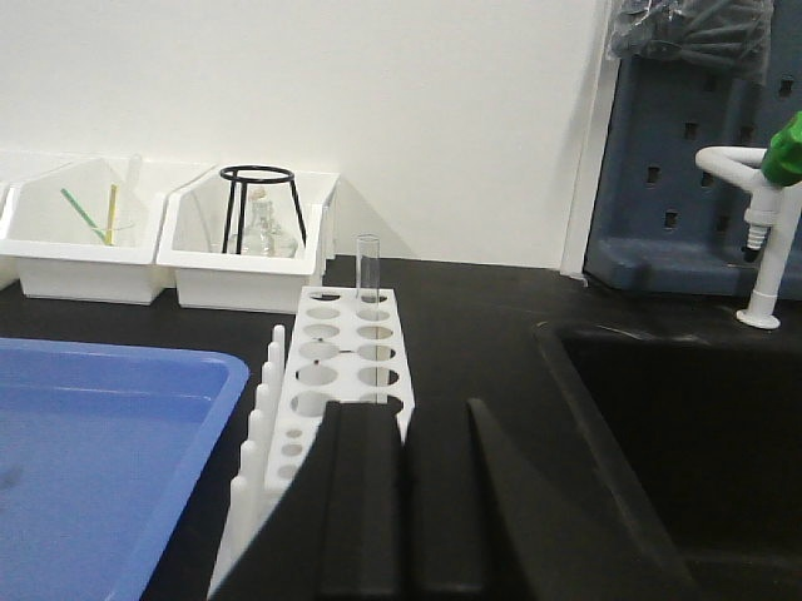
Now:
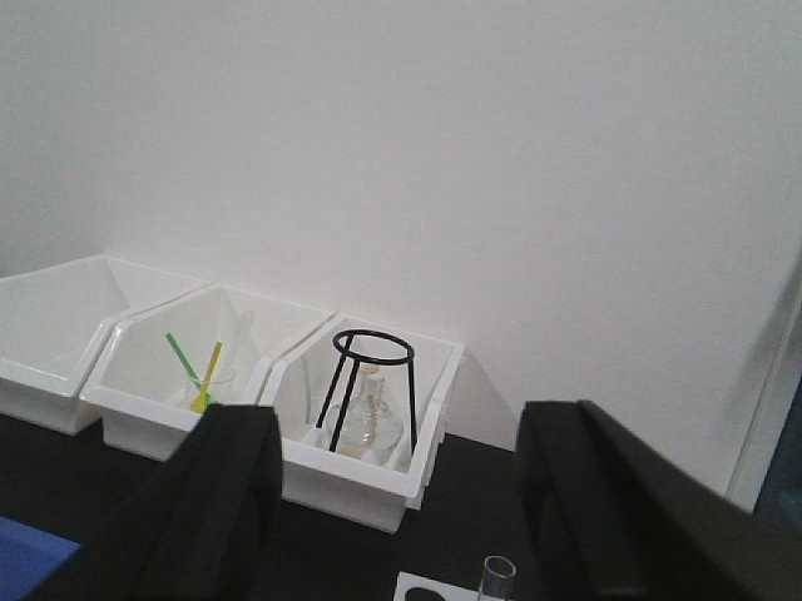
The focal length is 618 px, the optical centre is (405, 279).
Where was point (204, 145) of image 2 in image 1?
[54, 18]
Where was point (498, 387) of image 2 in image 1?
[373, 205]
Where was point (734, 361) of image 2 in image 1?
[555, 145]
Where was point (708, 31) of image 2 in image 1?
out of view
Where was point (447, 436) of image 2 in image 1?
[338, 256]
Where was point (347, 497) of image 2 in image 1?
[257, 292]
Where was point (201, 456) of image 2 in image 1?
on the gripper
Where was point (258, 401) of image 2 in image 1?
[161, 230]
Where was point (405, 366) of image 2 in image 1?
[287, 184]
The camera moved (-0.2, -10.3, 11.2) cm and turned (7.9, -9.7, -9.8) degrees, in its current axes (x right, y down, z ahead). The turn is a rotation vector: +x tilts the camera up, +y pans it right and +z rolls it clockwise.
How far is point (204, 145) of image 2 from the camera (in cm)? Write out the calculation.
Match in image 1: (54, 18)
Lens distortion: small
With the camera's turn undone = (54, 18) rotated by (-7.9, 9.7, 9.8) degrees = (230, 87)
Shift in y = 87 - 145 = -58 px
Pixels from centre = 87 - 279 = -192 px
Depth = (focal length * move down - pixels from centre * move ahead) / shift = (618 * (-10.3) - (-192) * 11.2) / (-58) = (-6365.4 - (-2150.4)) / (-58) = -4215 / (-58) = 72.7 cm
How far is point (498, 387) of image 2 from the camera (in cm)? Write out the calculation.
Match in image 1: (373, 205)
Lens distortion: small
With the camera's turn undone = (373, 205) rotated by (-7.9, 9.7, 9.8) degrees = (483, 295)
Shift in y = 295 - 387 = -92 px
Pixels from centre = 295 - 279 = 16 px
Depth = (focal length * move down - pixels from centre * move ahead) / shift = (618 * (-10.3) - 16 * 11.2) / (-92) = (-6365.4 - 179.2) / (-92) = -6544.6 / (-92) = 71.1 cm
